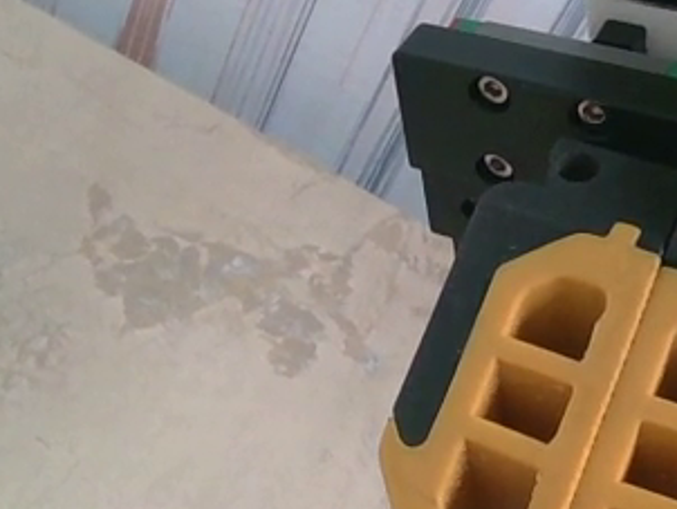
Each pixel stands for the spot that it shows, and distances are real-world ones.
Input: How much is the distance from the spot at [471, 436] to the spot at [308, 350]? Reply in plain English.
Output: approx 42.3 cm
Input: Depth check: which is nearer the camera, the spot at [68, 276] or the spot at [637, 184]? Reply in plain English.
Output: Closer: the spot at [637, 184]
Input: Distance from camera: which is greater, the spot at [308, 350] or the spot at [290, 102]? Reply in plain English.
Output: That's the spot at [290, 102].
